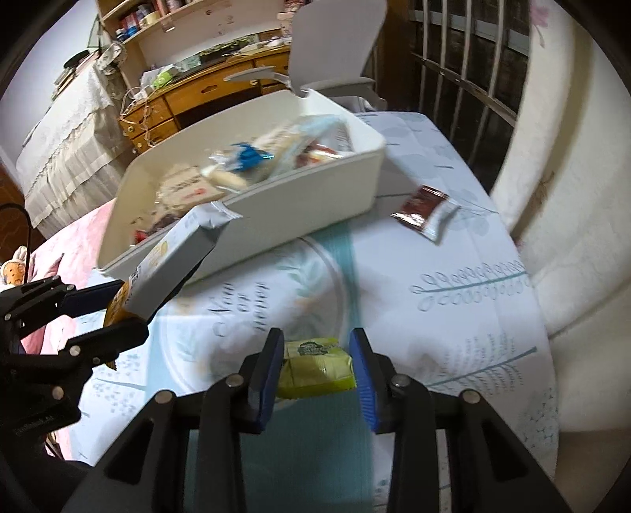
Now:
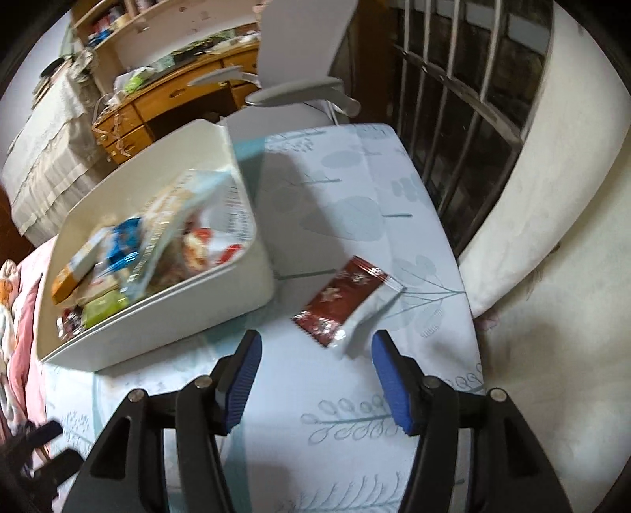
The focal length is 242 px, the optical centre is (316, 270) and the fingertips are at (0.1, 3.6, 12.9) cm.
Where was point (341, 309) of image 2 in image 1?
[425, 210]
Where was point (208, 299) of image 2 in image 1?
[343, 184]
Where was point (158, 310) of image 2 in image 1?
[299, 188]
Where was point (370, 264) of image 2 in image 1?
[434, 189]
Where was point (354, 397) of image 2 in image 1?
[445, 270]
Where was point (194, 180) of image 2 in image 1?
[309, 119]
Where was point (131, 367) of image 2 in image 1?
[217, 281]
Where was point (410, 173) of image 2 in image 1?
[445, 143]
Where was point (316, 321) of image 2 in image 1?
[410, 217]
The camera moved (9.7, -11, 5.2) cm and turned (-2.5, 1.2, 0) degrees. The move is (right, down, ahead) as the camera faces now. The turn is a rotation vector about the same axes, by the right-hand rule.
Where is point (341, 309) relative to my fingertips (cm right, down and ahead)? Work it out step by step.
In image 1: (425, 210)
Lens distortion: too large to triangulate
Depth by eye ≈ 19.0 cm
Right of the camera = (x - centre x) * depth / focal length = (341 - 316) * 19.0 / 242 = 2.0 cm
Down from the camera = (y - centre y) * depth / focal length = (309 - 270) * 19.0 / 242 = 3.1 cm
From the fingertips = (right, down, depth) - fingertips = (2.0, 3.1, 19.0) - (0.1, 3.6, 12.9) = (1.9, -0.5, 6.1) cm
If I closed now, would that point be between the fingertips? no
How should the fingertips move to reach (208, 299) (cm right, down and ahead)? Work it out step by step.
In image 1: (343, 184)
Lens distortion: too large to triangulate
Depth by eye ≈ 15.6 cm
Right of the camera ≈ -7.5 cm
Down from the camera ≈ 2.0 cm
From the fingertips = (right, down, depth) - fingertips = (-7.5, 2.0, 15.6) - (0.1, 3.6, 12.9) = (-7.6, -1.6, 2.7) cm
If I closed now, would that point be between the fingertips? no
